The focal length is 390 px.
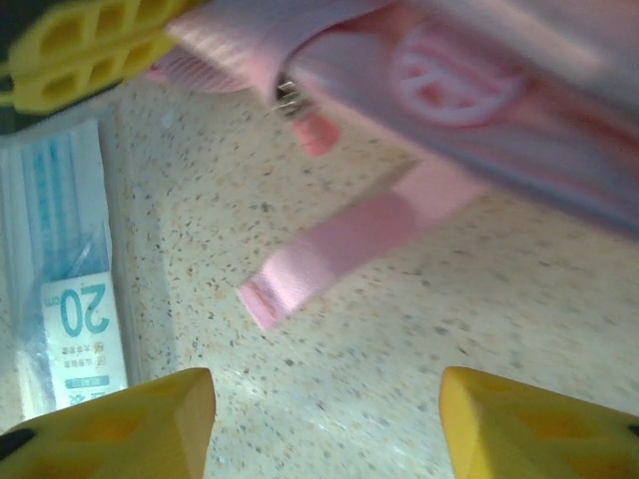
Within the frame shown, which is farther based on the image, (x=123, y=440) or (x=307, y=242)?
(x=307, y=242)

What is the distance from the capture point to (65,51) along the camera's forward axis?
0.080 meters

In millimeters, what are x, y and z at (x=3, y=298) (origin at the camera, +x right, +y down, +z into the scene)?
(-189, 33, 230)

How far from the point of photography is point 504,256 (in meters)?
0.160

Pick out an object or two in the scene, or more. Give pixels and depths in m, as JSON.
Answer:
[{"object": "round emblem", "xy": [454, 69], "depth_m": 0.097}]

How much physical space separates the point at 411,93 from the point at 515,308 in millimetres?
105

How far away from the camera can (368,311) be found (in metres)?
0.174

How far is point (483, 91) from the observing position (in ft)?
0.314

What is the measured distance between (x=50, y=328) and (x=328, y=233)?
167 mm

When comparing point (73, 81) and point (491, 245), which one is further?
point (491, 245)

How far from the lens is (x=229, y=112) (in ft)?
0.634

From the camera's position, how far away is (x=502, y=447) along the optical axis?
0.064 meters

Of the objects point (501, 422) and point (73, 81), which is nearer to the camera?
point (501, 422)

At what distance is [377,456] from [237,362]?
0.078 metres

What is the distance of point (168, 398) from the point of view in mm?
74

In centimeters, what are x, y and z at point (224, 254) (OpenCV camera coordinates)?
(-4.8, 0.6, 19.3)

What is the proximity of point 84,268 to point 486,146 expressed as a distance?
20.4 cm

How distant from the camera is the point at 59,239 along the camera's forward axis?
0.705 feet
